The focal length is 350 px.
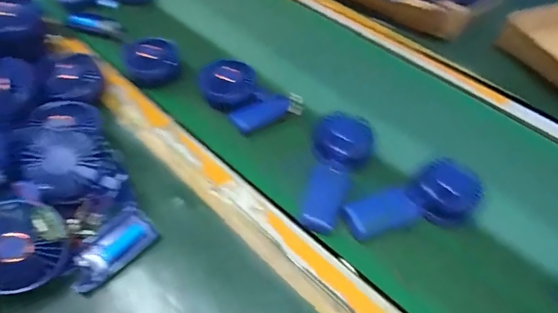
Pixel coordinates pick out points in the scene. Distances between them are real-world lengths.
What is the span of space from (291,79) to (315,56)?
6.9 cm

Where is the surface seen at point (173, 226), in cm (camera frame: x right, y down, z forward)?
(-12.4, 8.2, 40.8)

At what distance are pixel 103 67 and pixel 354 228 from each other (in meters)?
0.43

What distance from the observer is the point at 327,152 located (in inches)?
18.88

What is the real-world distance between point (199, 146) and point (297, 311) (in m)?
0.24

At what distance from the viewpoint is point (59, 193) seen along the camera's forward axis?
14.61 inches

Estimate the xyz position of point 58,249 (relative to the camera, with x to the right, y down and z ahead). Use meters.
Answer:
(-0.217, 0.091, 0.341)

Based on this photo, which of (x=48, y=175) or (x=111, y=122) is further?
(x=111, y=122)

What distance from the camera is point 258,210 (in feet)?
1.39

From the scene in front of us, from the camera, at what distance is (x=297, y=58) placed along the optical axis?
29.29 inches

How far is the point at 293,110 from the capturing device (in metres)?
0.53

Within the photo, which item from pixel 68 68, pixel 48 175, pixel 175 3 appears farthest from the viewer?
pixel 175 3

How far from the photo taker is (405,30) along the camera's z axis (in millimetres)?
767

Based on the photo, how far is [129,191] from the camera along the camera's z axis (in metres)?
0.43

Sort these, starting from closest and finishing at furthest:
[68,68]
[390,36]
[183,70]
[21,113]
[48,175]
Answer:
[48,175] → [21,113] → [68,68] → [183,70] → [390,36]

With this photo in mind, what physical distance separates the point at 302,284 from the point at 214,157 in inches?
7.80

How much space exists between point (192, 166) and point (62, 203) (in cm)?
15.1

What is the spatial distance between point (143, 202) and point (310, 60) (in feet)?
1.53

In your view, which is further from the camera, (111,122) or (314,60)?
(314,60)

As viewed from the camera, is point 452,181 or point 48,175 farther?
point 452,181

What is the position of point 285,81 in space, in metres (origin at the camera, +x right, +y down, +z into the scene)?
(0.015, -0.163, 0.757)

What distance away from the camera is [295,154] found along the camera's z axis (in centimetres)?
59.6

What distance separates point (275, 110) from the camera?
521 millimetres
